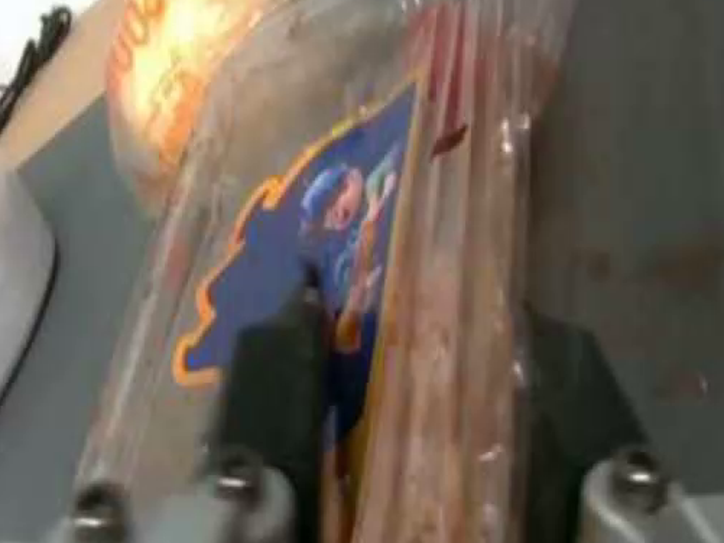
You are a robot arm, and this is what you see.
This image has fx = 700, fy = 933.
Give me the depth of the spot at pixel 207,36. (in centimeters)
about 24.8 centimeters

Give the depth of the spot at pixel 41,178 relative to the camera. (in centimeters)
about 48.7 centimeters

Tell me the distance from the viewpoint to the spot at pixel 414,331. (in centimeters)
about 11.1 centimeters

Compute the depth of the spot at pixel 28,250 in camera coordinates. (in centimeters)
about 33.9 centimeters

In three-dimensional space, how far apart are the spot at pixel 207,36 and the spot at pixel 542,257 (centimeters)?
about 14.6 centimeters

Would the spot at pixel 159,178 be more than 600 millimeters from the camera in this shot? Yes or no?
no

